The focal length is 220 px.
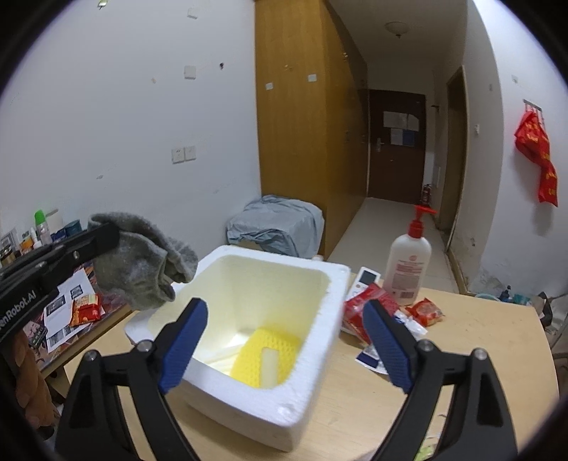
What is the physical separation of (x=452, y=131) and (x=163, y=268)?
3.035 metres

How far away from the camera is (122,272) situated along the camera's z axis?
0.431 ft

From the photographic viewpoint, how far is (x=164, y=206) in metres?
1.055

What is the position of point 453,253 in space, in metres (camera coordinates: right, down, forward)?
(1.683, 0.116, 1.692)

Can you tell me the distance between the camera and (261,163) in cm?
174.4

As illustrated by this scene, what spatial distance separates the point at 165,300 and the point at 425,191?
399.6cm

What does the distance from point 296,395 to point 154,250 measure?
0.136 m

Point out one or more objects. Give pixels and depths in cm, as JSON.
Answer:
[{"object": "foam box", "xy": [321, 346], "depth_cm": 14.3}]

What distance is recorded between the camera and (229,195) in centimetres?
151.5

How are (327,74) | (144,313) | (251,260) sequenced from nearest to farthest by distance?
(144,313) → (251,260) → (327,74)

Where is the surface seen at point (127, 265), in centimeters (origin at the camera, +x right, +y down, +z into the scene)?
(-11.8, 1.8, 13.2)

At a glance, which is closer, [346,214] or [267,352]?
[267,352]

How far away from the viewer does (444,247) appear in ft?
6.667

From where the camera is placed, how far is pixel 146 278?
0.141 meters

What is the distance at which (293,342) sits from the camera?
28.2cm

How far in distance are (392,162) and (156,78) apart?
3704 millimetres

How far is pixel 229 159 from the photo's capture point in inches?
56.03

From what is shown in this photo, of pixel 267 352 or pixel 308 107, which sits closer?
pixel 267 352
